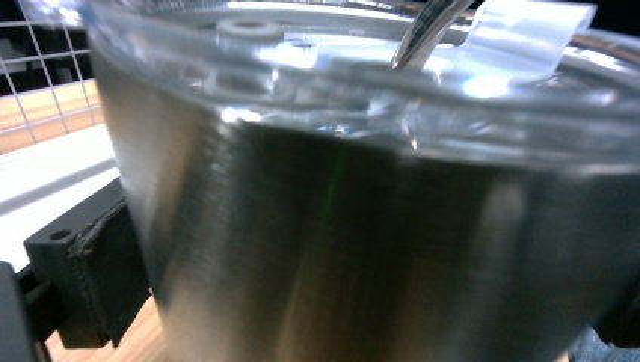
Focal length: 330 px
<question>The spot at pixel <20, 178> or the spot at pixel <2, 233>: which one is nearer the camera?</question>
<answer>Checking the spot at pixel <20, 178> against the spot at pixel <2, 233>, the one with less depth is the spot at pixel <2, 233>.</answer>
<question>The spot at pixel <62, 201> or the spot at pixel <107, 165>: which one is nearer the camera?</question>
<answer>Checking the spot at pixel <62, 201> against the spot at pixel <107, 165>, the one with less depth is the spot at pixel <62, 201>.</answer>
<question>Estimate the distance from the camera to the spot at pixel <12, 177>. Answer in centimeters. Round it.</question>
<answer>Measured from the camera, the spot at pixel <12, 177> is 24 centimeters away.</answer>
<question>Compute the depth of the spot at pixel <3, 181> in camera coordinates. Answer in centimeters. Round it.</question>
<answer>The spot at pixel <3, 181> sits 24 centimeters from the camera.</answer>
<question>How far from the camera would you say the spot at pixel <68, 177> is? Answer in centimeters. Round it.</question>
<answer>From where the picture was taken, the spot at pixel <68, 177> is about 25 centimeters away.</answer>
